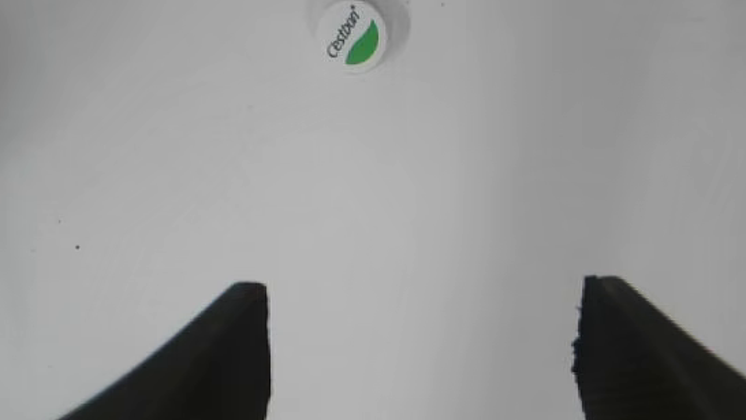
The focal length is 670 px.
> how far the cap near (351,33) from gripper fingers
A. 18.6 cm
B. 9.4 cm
A
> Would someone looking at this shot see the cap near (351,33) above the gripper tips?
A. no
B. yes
B
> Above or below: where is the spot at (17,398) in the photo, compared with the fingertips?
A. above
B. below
B
